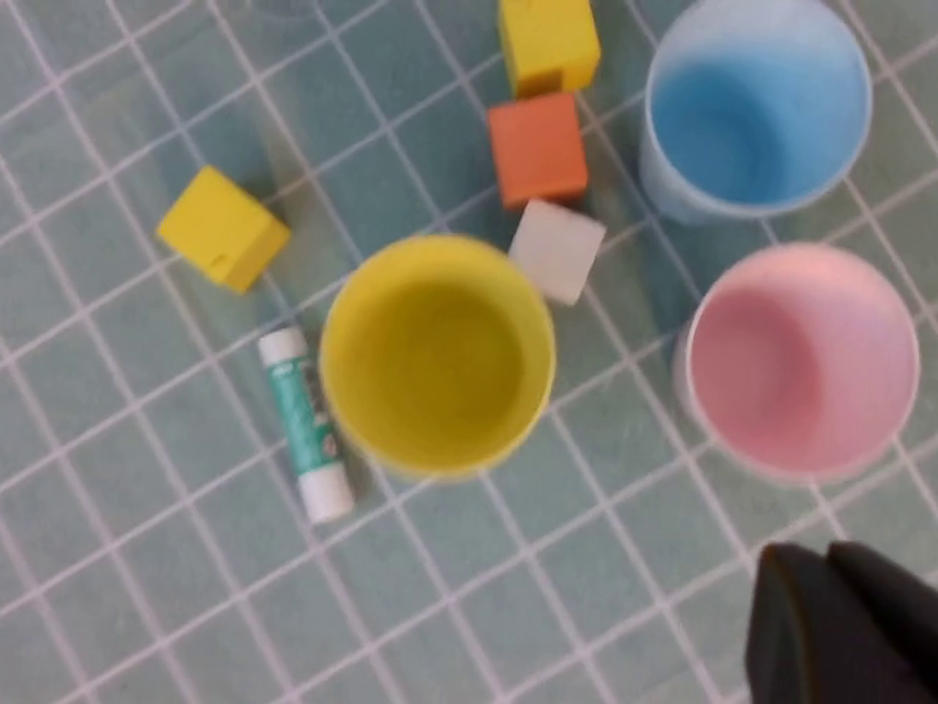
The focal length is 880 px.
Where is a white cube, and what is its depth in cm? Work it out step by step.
Location: (556, 248)
Endpoints: (515, 236), (591, 267)
Size in pixels = sqrt((591 - 515)^2 + (267 - 236)^2) = 82 px
True size: about 3.3 cm
Depth = focal length * true size / size in pixels = 880 * 3.3 / 82 = 35.4 cm
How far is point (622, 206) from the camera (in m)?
0.386
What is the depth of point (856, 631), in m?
0.089
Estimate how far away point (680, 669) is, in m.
0.375
